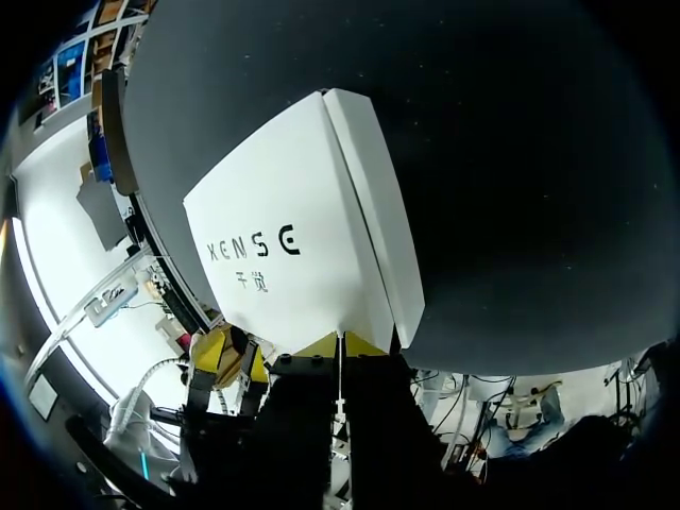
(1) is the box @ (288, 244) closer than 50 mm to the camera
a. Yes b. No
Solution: b
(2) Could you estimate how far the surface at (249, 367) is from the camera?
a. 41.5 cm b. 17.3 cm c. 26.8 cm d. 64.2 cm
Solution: b
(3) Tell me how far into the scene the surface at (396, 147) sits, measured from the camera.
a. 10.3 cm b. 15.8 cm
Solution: a
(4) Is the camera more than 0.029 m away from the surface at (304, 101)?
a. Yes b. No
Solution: a
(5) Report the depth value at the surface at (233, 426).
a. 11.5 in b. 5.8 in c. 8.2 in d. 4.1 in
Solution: b
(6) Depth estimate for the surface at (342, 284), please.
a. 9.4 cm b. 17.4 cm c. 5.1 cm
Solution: a
